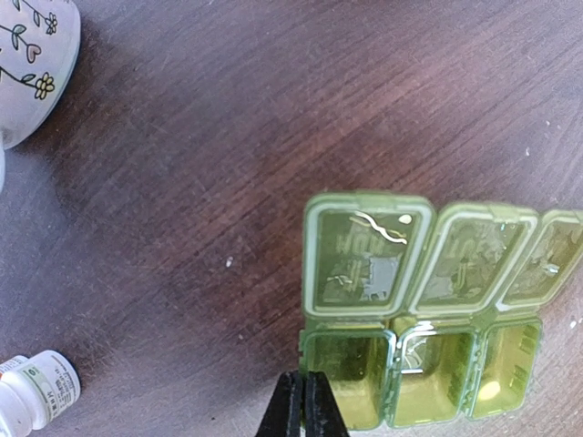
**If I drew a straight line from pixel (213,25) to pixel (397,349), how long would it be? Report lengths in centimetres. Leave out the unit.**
13.8

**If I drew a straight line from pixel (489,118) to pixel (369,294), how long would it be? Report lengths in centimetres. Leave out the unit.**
8.9

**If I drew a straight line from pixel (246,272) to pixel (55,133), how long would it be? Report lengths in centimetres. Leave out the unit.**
11.2

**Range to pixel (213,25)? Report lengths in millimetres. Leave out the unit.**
104

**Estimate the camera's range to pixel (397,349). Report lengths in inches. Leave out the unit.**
3.4

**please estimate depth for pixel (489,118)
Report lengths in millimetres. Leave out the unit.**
103

